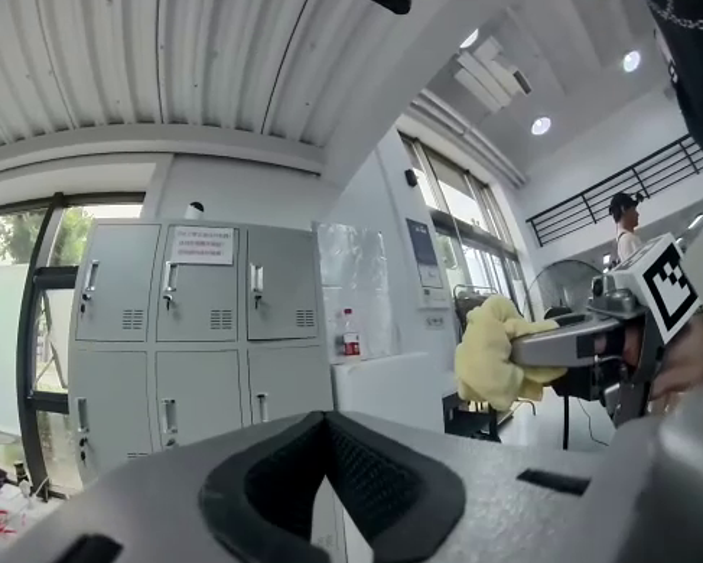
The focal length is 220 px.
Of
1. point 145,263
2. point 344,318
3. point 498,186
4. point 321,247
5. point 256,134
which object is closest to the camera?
point 145,263

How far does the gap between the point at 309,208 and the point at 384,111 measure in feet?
2.73

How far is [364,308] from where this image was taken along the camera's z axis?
102.7 centimetres

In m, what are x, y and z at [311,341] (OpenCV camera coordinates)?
(-0.144, 0.218, 0.760)

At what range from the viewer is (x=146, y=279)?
0.53 metres

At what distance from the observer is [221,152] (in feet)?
4.22

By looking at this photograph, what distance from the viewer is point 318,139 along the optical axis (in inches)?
64.33

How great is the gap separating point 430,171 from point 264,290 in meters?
3.78

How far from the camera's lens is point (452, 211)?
11.246 ft

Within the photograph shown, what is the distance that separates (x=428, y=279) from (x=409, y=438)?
198.3 centimetres

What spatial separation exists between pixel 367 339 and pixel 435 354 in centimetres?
103.0

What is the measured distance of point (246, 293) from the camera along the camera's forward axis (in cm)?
69.6

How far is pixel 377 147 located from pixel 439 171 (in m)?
2.06

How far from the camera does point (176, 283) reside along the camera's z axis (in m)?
0.58

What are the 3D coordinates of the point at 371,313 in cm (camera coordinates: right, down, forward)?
(9.8, 15.4, 103.8)

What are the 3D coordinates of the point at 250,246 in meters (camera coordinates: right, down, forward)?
(-0.375, -0.140, 0.762)

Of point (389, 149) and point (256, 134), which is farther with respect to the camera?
point (389, 149)

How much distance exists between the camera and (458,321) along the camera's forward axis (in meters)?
1.99

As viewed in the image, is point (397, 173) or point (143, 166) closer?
point (143, 166)

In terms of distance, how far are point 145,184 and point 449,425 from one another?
283.3cm

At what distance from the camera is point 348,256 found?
108.6cm

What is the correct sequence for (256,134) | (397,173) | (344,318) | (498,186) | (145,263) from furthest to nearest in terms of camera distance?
(498,186), (397,173), (256,134), (344,318), (145,263)

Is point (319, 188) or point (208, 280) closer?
point (208, 280)
